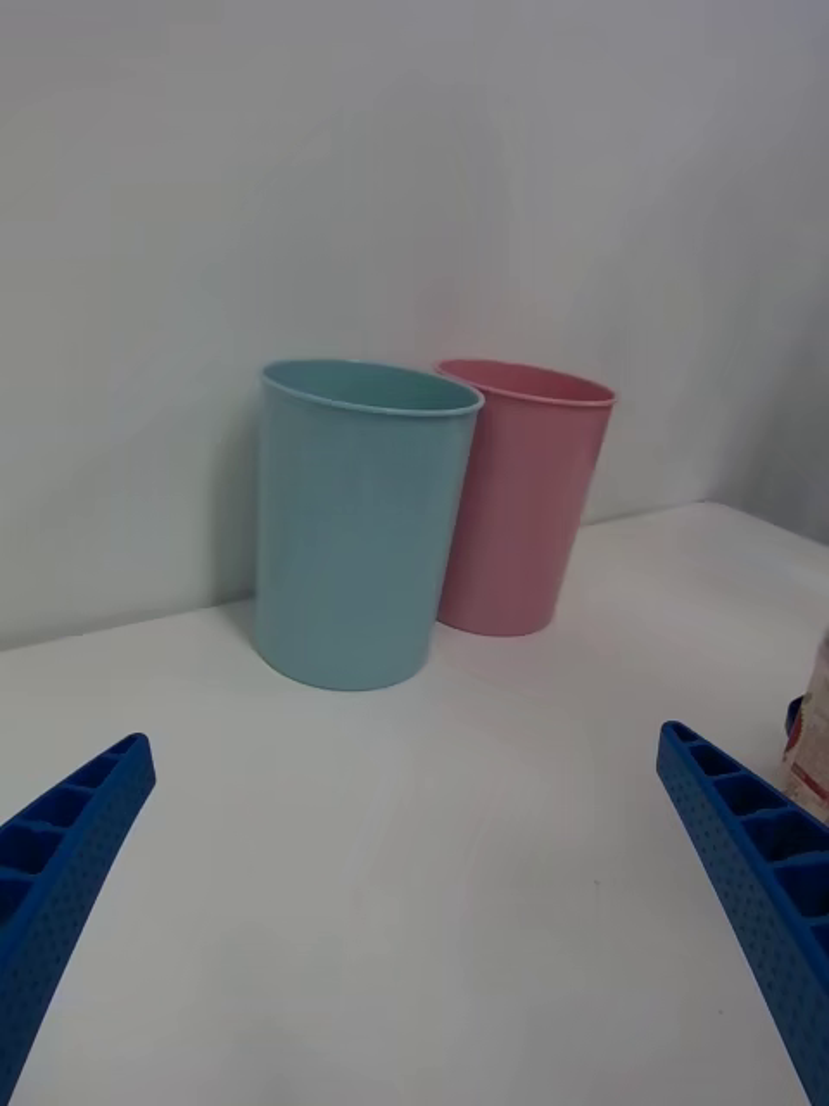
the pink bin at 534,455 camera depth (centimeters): 54.3
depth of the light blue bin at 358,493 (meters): 0.444
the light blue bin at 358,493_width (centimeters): 13.9
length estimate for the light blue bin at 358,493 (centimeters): 26.4
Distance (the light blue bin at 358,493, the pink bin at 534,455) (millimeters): 171
